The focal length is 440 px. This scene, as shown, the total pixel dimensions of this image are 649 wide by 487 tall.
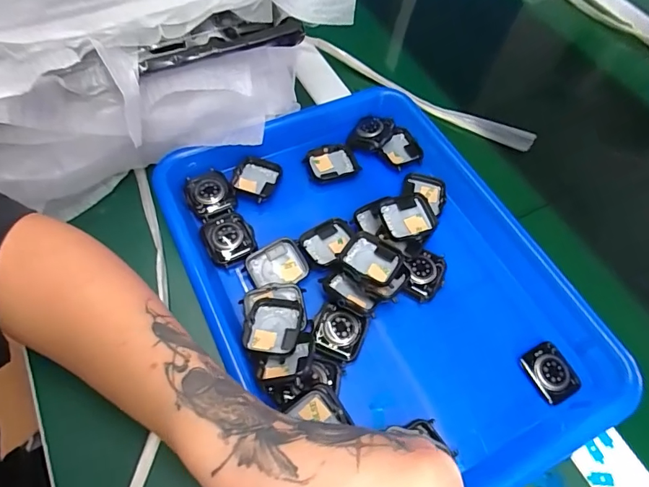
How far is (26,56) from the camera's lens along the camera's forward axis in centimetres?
26.3

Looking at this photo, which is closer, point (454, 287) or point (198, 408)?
point (198, 408)

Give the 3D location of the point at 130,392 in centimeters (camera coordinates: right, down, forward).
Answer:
(-9.5, 7.3, 21.4)

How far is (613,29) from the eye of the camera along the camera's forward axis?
0.551 metres

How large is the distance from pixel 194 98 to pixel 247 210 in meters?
0.099

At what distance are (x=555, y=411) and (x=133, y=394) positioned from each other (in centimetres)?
27.2

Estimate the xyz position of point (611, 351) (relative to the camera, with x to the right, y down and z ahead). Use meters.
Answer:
(0.200, 0.075, 0.305)

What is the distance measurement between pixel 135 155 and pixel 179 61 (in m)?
0.095

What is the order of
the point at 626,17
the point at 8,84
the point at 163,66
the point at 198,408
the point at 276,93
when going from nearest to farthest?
the point at 198,408
the point at 8,84
the point at 163,66
the point at 276,93
the point at 626,17

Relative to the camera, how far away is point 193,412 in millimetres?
183

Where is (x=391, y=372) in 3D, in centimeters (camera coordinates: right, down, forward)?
(4.9, 9.3, 31.8)

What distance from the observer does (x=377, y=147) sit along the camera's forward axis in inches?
15.73

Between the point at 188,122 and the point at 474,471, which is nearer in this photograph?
the point at 474,471

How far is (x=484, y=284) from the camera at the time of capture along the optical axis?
1.162 feet

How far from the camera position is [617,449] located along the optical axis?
29.7 cm

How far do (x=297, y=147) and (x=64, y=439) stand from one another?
28.8 centimetres

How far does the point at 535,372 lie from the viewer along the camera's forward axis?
0.314 metres

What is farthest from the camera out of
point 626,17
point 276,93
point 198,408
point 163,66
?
point 626,17

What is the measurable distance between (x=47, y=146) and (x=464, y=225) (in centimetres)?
33.1

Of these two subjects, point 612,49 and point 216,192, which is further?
point 612,49

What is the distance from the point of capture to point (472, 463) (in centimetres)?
28.5

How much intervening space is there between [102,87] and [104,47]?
0.025 metres

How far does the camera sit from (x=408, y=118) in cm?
41.8
